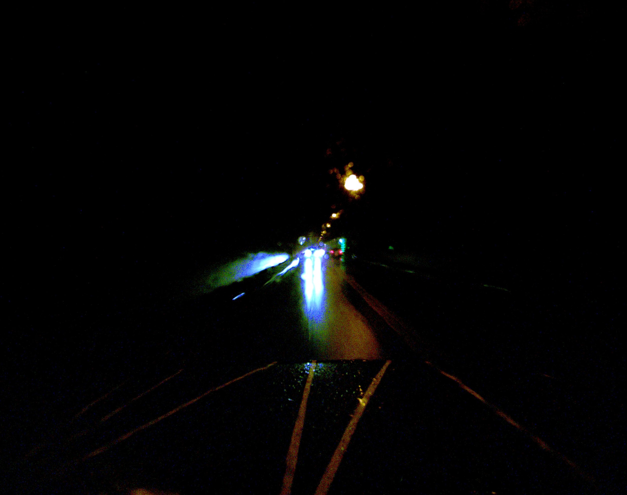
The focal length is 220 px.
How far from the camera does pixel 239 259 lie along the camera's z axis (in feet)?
34.4

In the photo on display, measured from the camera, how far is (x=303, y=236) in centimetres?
5367

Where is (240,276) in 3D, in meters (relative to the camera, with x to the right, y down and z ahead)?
(-3.47, 1.23, 10.21)

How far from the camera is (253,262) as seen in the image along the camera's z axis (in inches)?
494

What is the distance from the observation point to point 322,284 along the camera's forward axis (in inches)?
399

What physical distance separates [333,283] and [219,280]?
4847 mm

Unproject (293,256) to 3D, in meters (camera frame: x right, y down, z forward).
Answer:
(-3.35, 0.99, 34.92)

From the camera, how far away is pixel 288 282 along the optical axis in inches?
421

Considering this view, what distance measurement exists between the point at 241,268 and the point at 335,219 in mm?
17694

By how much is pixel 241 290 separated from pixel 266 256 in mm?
7556

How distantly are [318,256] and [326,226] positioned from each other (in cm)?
504

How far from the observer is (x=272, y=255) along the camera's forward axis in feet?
59.6

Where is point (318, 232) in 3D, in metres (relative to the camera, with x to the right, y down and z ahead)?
(0.99, -3.99, 50.93)

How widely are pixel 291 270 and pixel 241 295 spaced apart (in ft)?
30.2

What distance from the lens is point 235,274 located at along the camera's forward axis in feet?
31.3

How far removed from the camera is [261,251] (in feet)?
48.6

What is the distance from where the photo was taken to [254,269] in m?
12.6
